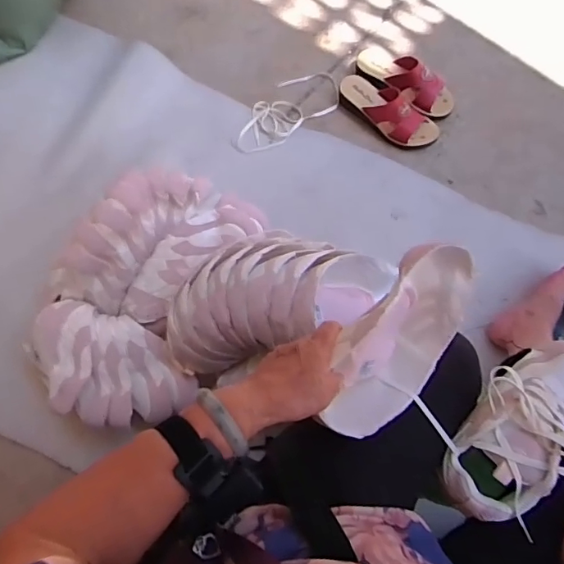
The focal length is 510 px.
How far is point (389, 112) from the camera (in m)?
1.06
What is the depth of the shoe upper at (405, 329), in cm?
48.1
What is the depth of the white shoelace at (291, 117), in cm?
111.7
